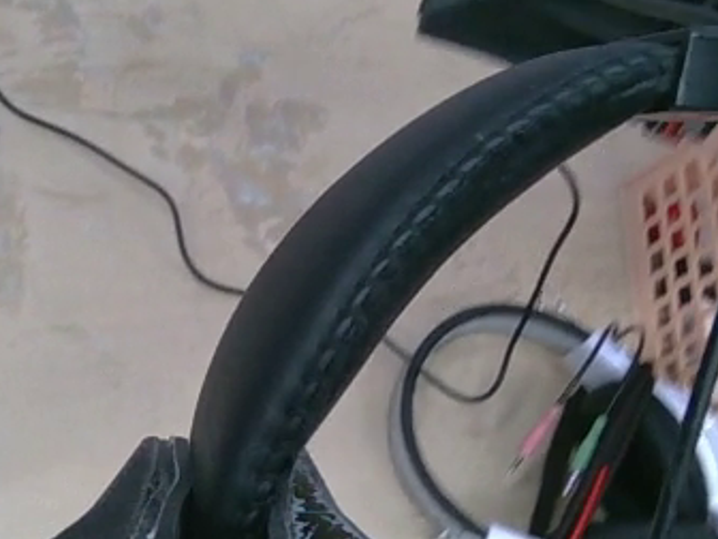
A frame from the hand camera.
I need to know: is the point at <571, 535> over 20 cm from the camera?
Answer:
Yes.
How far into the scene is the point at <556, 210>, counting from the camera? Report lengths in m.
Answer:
About 0.674 m.
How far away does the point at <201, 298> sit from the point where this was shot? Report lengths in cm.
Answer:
About 53.1 cm.
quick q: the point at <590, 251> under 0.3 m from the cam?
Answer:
No.
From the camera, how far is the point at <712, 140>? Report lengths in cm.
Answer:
About 63.6 cm.
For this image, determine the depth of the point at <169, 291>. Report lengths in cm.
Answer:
About 52.4 cm.
